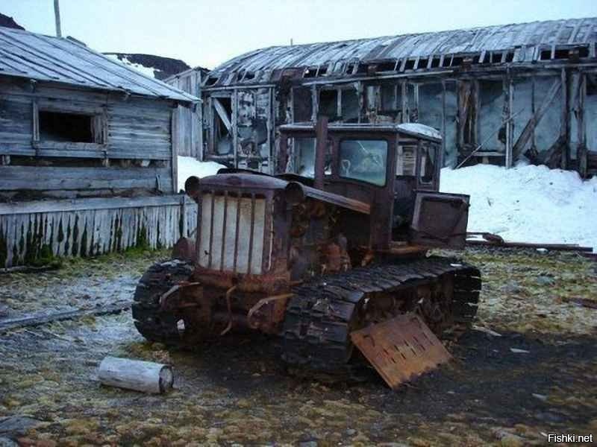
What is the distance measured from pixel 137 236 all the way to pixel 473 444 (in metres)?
10.5

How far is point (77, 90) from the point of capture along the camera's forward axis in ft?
42.1

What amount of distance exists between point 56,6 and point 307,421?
29.5 metres

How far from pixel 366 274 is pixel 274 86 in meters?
18.6

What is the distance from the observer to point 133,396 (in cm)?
523

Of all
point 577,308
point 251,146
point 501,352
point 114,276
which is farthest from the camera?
point 251,146

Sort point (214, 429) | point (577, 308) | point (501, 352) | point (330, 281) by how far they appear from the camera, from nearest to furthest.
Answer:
point (214, 429)
point (330, 281)
point (501, 352)
point (577, 308)

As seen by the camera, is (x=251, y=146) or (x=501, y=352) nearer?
(x=501, y=352)

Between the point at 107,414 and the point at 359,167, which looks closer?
the point at 107,414

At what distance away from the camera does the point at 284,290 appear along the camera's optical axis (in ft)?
19.7

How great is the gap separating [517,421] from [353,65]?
19134 mm

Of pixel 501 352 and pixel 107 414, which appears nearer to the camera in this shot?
pixel 107 414

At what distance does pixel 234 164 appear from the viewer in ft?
83.0

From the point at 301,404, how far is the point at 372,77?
59.7ft

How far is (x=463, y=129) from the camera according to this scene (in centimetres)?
2077

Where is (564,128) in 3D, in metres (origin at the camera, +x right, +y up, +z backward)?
(7.92, 2.83, -19.31)

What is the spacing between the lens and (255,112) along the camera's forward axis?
80.7 ft

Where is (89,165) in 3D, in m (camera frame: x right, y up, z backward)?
(-4.31, 1.21, -13.36)

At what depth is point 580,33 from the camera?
20.3 m

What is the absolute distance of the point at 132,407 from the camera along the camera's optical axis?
4.96 m

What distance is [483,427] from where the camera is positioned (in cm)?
475

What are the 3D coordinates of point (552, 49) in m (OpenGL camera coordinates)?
(7.62, 5.22, -19.45)

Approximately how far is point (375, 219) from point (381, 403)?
89.4 inches
